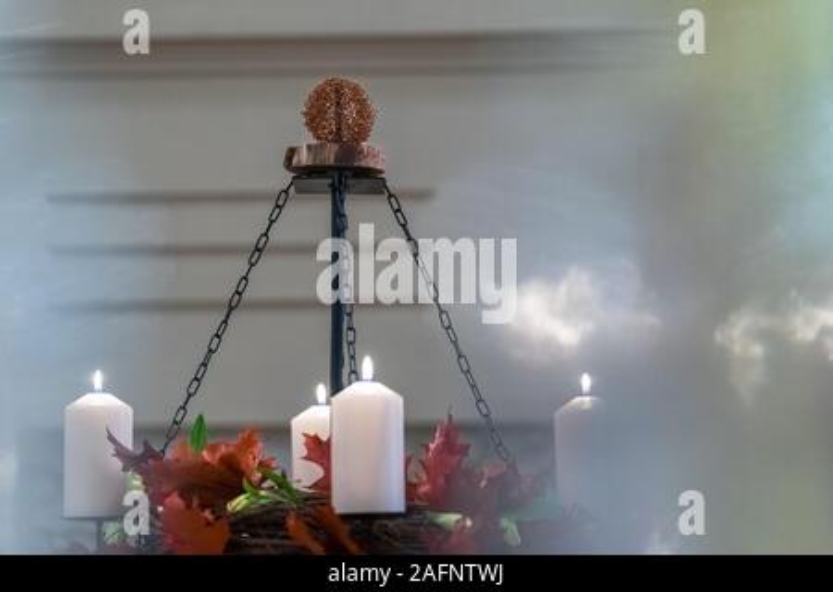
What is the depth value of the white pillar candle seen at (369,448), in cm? About 209.4 centimeters.
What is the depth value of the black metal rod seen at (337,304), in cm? About 236.6 centimeters.
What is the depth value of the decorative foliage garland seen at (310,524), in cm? About 209.6 centimeters.
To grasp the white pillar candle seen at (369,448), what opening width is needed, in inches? About 2.4 inches.
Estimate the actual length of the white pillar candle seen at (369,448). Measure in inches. About 5.1 inches.
